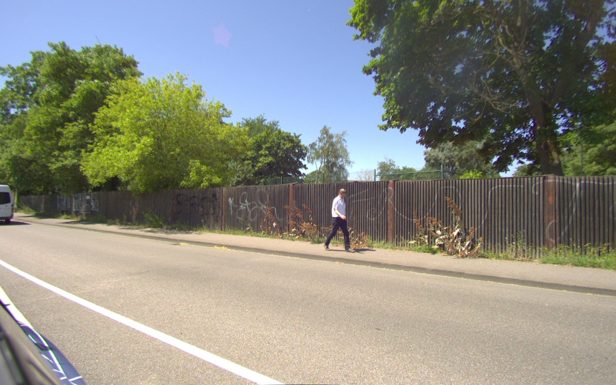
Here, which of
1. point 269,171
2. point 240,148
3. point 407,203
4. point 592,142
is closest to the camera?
point 407,203

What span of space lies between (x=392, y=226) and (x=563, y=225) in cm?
417

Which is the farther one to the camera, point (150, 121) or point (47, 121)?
point (47, 121)

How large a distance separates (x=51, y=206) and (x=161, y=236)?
23874 mm

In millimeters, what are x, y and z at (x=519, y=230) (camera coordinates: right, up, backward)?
(5486, -962, -8134)

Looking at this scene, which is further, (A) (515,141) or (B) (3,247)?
(A) (515,141)

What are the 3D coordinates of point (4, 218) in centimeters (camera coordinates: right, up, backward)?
(-1913, -167, -2051)

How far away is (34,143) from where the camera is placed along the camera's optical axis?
20.0 m

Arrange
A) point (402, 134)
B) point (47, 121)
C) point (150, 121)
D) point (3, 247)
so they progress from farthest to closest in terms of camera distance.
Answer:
point (47, 121) → point (402, 134) → point (150, 121) → point (3, 247)

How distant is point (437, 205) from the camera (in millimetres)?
9259

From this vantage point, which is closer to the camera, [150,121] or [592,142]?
[592,142]

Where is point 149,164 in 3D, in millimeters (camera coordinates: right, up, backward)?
(-7804, 1329, -16206)

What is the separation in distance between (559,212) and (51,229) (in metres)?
23.5

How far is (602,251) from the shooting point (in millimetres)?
7146

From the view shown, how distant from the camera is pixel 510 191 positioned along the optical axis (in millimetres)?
8245

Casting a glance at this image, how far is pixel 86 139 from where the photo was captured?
21545 millimetres

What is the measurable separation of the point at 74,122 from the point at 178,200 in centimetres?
1142

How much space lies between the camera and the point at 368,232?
10491 mm

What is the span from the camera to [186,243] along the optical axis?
39.7 feet

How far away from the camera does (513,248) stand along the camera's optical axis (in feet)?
26.5

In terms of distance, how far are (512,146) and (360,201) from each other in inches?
496

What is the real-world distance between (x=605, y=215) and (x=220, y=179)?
15534mm

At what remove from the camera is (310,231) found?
35.5 ft
